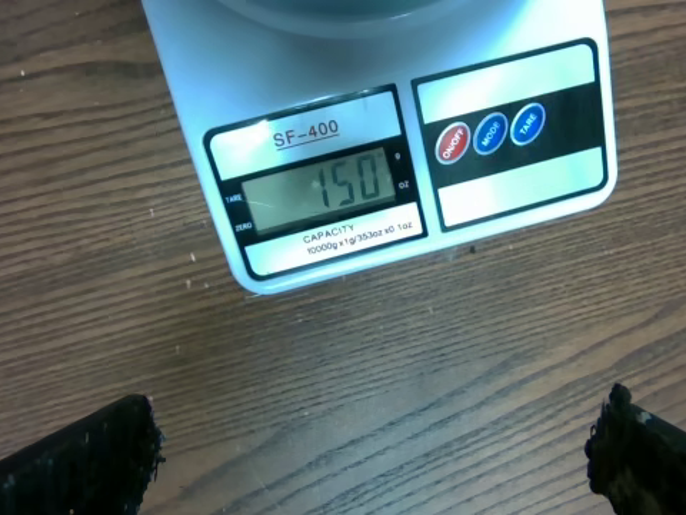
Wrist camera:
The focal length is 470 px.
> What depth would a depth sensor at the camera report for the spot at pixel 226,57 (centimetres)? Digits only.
15.5
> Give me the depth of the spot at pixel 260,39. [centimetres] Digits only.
15.3
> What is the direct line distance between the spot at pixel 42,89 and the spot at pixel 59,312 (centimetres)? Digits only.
8.4
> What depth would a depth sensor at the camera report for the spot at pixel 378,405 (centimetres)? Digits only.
20.0
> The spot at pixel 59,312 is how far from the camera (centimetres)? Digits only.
19.2
